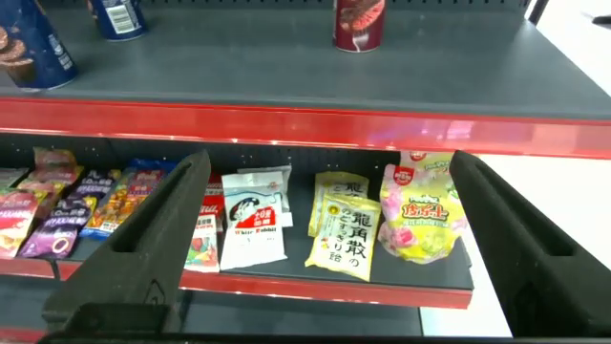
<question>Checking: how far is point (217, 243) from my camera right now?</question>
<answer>69.5 centimetres.</answer>
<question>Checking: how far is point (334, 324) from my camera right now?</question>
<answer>95.8 centimetres.</answer>
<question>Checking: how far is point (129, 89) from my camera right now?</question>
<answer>36.0 centimetres.</answer>
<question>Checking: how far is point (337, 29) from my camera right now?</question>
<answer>41.6 centimetres.</answer>
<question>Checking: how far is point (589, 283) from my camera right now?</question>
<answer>7.0 centimetres.</answer>
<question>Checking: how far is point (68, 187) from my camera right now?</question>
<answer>82.2 centimetres.</answer>
